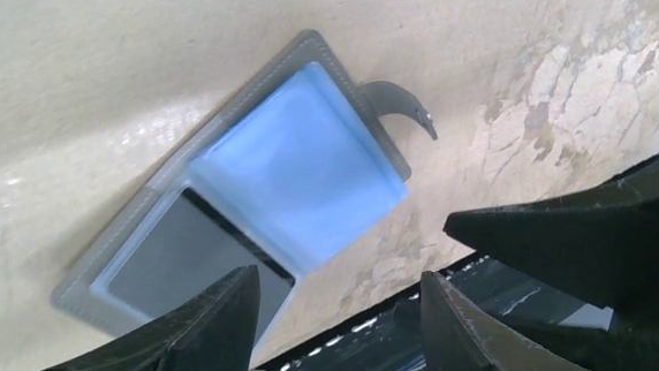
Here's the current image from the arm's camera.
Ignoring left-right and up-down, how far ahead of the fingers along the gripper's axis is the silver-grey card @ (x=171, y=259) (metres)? 0.047 metres.
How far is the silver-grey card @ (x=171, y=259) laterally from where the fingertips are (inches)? 3.1 inches left.
